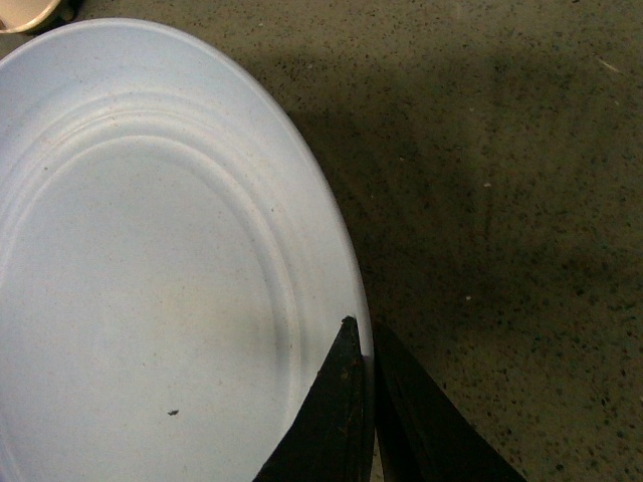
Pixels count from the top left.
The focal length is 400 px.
Prompt: Distance of pixel (182, 339) from the lens? Use cm.
Response: ~13.3 cm

Prompt: What's the range from the camera to pixel (150, 173)? Use cm.
Response: ~14.7 cm

Prompt: Would you say pixel (600, 263) lies more than 40 cm from where the camera is? True or false?
Response: false

Prompt: Which lies at a shorter distance from the camera: pixel (252, 306) or pixel (456, 341)?
Response: pixel (252, 306)

Prompt: I'm trying to figure out if pixel (290, 338) or pixel (491, 163) is closer to the camera. Which?
Response: pixel (290, 338)

